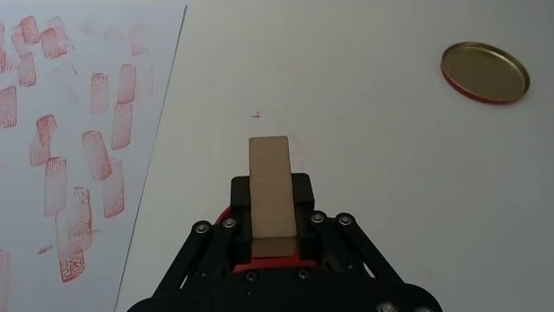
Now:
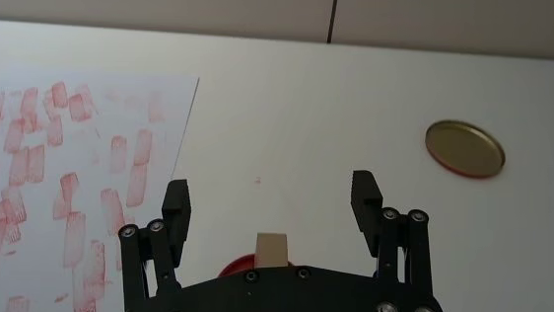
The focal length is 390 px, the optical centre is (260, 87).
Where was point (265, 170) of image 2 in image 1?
[265, 103]
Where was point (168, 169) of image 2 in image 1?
[156, 106]
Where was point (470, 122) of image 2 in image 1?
[491, 45]
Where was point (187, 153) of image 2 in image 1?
[177, 88]
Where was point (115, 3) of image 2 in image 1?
out of view
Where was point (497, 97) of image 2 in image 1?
[519, 16]
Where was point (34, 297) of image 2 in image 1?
[14, 250]
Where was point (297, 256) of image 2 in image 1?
hidden
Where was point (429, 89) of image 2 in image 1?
[444, 10]
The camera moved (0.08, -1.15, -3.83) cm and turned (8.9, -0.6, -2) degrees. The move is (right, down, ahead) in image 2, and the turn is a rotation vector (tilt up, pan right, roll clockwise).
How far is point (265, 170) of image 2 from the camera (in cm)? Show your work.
Same point in image 1: (265, 103)
Lens distortion: small
Without the rotation = (265, 103) rotated by (-8.9, 0.6, 2) degrees = (268, 165)
Shift in y = 165 − 170 = -5 px, too small to triangulate
Depth by eye ≈ 32.5 cm
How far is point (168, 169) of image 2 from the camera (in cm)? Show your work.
Same point in image 1: (156, 106)
Lens distortion: small
Without the rotation = (156, 106) rotated by (-8.9, 0.6, 2) degrees = (157, 164)
Shift in x = 157 − 168 = -11 px
Pixels from centre = 157 − 260 = -103 px
Depth = (focal length × move right − pixels from centre × move ahead) / shift = (390 × 0.08 − (-103) × (-3.83)) / (-11) = (31.2 − 394.49) / (-11) = -363.29 / (-11) = 33.0 cm
